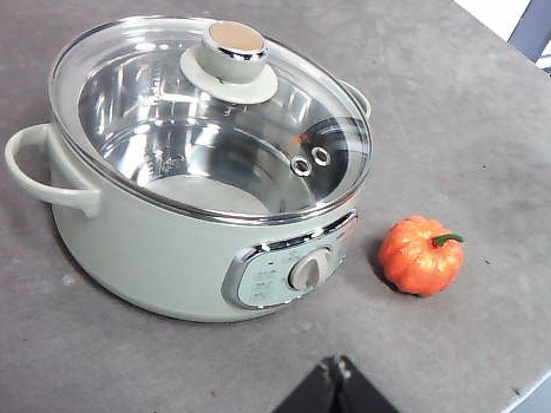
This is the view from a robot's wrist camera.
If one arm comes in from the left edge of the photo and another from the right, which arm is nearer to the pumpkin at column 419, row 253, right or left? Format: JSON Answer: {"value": "right"}
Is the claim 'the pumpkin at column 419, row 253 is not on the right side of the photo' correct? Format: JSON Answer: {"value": "no"}
